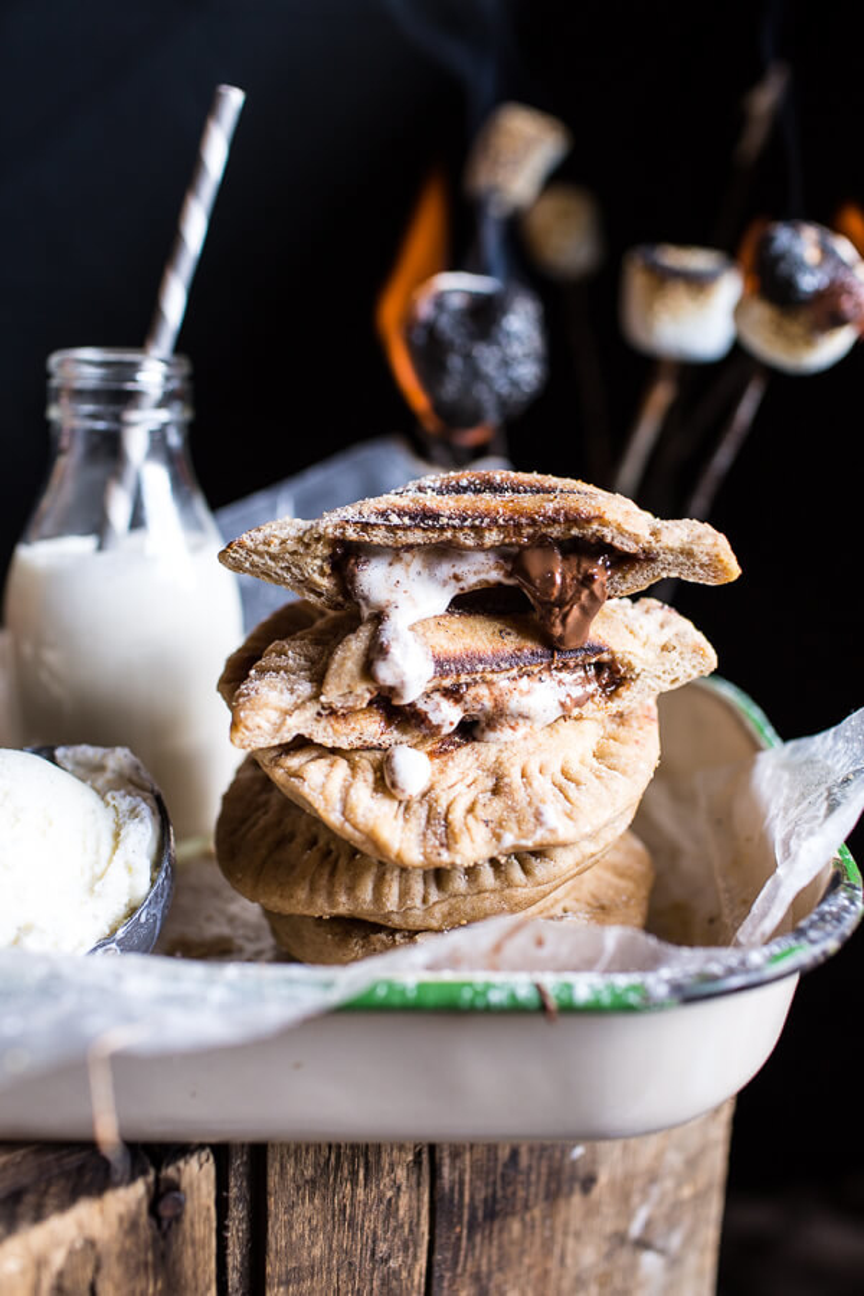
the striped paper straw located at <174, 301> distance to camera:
44.1 cm
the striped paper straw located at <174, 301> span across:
0.5 cm
